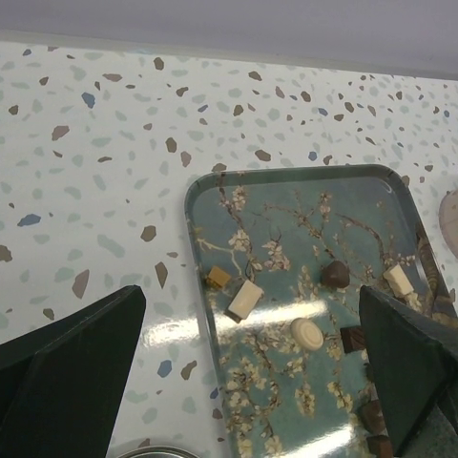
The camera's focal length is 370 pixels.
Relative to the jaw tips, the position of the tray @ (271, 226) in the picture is higher.
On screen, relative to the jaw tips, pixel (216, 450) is lower.
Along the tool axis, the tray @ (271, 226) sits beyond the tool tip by 21.1 cm.
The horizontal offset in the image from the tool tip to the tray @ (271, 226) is 1.1 cm right.
